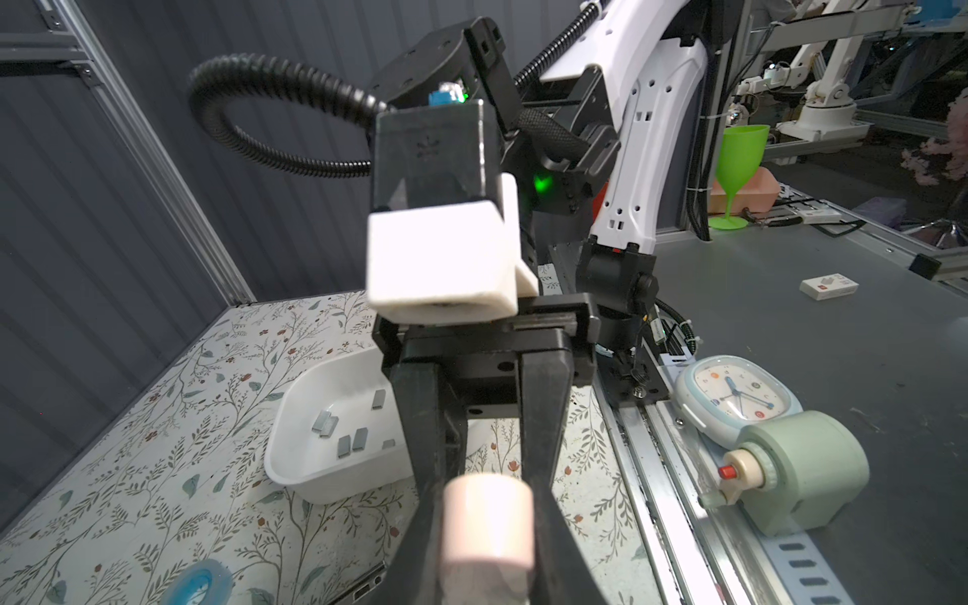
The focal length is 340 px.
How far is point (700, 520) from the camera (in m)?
0.304
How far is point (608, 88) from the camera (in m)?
0.230
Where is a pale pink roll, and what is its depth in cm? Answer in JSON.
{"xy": [489, 502], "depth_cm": 7.3}
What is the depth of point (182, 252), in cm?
69.5
